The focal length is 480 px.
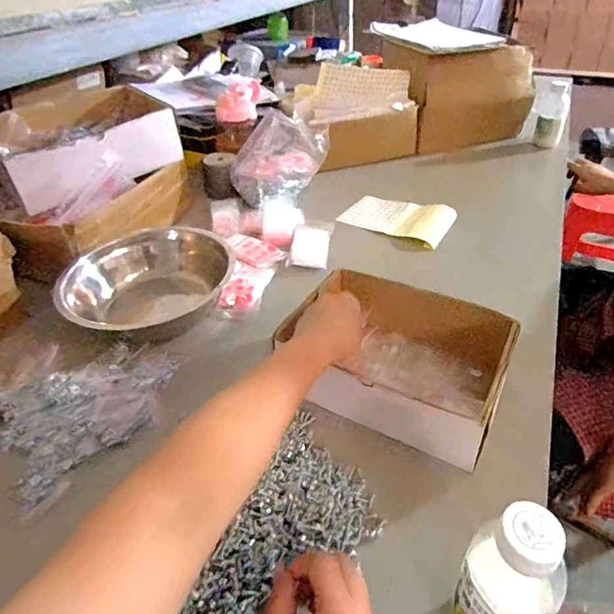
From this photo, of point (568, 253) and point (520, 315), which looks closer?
point (520, 315)

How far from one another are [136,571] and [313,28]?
2482 mm

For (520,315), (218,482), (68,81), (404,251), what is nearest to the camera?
(218,482)

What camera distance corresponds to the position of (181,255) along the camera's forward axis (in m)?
0.770

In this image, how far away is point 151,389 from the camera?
63.6 centimetres

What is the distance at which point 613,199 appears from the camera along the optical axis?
173.9 cm

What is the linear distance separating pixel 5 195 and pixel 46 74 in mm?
276

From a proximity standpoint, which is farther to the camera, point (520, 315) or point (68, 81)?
point (68, 81)

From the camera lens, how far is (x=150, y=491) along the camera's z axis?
0.320 m

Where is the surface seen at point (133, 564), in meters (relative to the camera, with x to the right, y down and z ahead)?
(-0.101, 0.149, 0.301)

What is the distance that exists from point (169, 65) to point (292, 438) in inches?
49.37

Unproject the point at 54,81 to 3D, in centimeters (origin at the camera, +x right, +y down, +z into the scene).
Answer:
(-52.8, -47.5, 98.9)

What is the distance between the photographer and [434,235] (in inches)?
35.09

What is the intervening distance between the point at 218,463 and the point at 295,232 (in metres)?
0.611

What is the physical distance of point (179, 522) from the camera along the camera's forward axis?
32.1 centimetres

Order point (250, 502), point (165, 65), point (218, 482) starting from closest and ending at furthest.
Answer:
point (218, 482)
point (250, 502)
point (165, 65)

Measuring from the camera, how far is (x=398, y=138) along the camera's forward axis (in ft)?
3.882

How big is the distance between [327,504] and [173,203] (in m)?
0.681

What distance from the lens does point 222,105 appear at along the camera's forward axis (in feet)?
3.549

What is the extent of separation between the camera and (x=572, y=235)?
173.9 cm

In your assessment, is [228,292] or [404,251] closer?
[228,292]

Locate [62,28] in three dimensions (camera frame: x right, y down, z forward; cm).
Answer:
(-51.2, -58.6, 97.8)

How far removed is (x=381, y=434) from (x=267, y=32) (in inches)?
90.89
